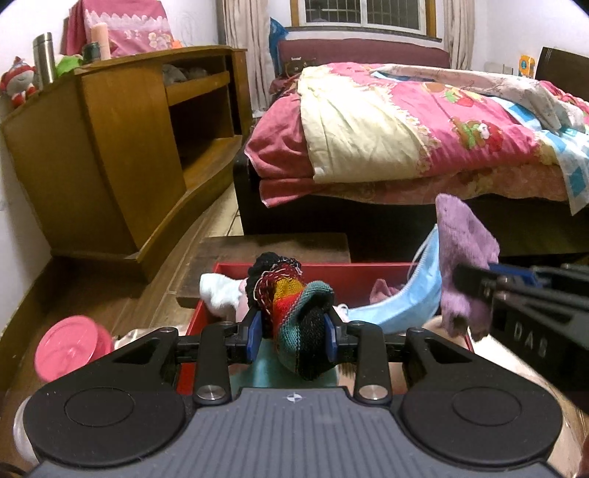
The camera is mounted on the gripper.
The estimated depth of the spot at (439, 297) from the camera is 10.1 inches.
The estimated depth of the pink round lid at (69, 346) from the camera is 6.0 inches.
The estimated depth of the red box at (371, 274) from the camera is 12.6 inches.
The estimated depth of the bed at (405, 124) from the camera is 14.7 inches.
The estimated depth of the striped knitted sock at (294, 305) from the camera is 5.0 inches.
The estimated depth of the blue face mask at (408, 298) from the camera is 10.3 inches.
